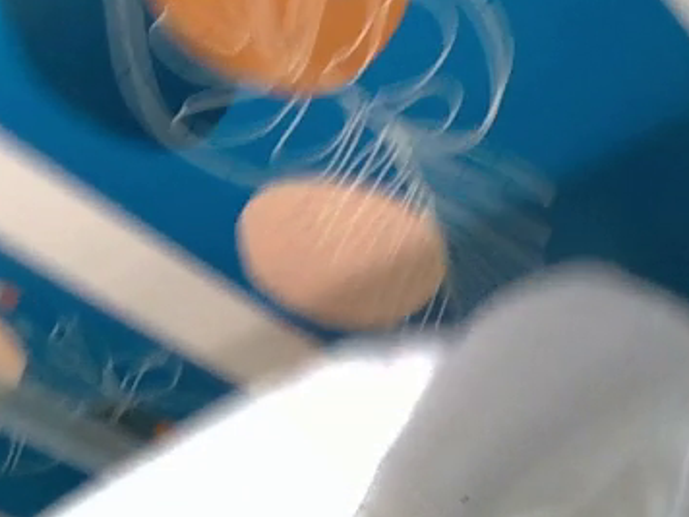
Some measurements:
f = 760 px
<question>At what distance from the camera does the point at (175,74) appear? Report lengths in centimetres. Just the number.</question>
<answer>50.8</answer>
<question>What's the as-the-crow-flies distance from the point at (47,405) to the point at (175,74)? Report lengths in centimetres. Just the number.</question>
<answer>55.8</answer>
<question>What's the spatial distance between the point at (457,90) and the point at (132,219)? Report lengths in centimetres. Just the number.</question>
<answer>29.5</answer>
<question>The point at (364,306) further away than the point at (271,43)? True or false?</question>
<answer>True</answer>
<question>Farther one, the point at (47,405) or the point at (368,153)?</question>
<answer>point at (47,405)</answer>
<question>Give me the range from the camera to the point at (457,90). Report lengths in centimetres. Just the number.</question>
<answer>47.3</answer>
